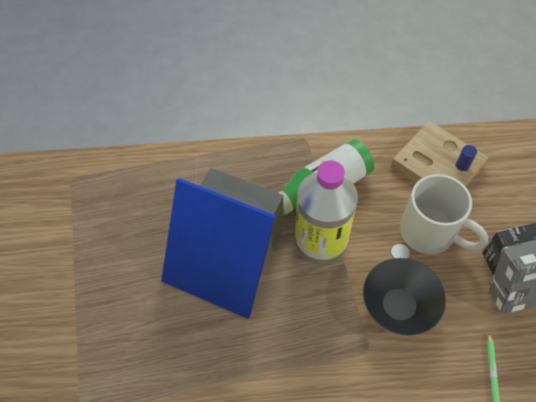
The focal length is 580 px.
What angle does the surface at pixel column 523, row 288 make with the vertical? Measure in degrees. 15
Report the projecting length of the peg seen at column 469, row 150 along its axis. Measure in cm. 4
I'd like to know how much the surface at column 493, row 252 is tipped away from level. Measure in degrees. 90
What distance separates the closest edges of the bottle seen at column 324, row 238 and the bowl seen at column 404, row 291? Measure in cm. 5
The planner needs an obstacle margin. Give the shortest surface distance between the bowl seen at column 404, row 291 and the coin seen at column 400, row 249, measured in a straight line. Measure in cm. 3
